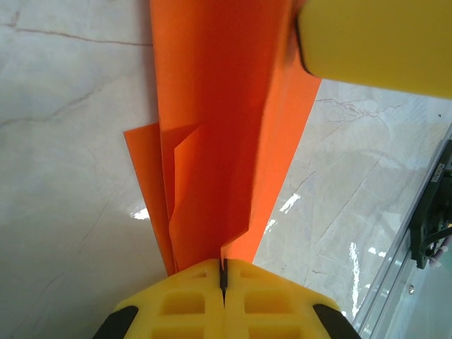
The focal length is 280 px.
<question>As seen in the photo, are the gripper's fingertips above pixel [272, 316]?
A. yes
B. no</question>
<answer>A</answer>
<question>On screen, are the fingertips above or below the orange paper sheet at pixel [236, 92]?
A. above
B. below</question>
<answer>B</answer>
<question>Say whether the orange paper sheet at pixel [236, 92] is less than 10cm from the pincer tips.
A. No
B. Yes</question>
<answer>B</answer>
